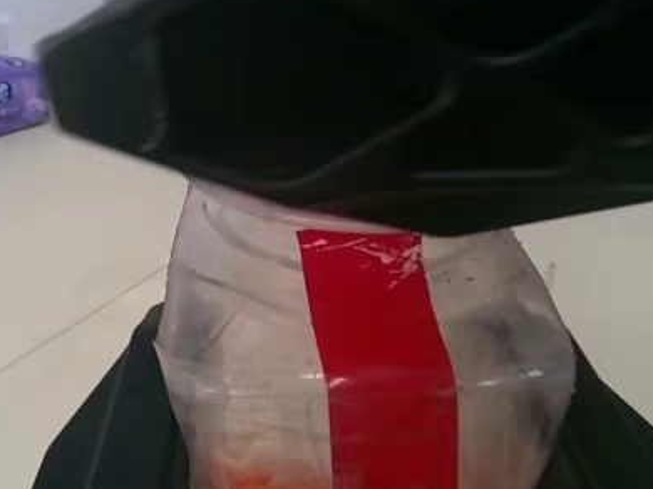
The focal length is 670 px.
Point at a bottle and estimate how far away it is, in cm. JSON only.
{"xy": [370, 379], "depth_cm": 5.7}
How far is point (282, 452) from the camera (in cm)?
6.0
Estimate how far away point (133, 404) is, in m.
0.07
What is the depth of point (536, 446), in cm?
6.1
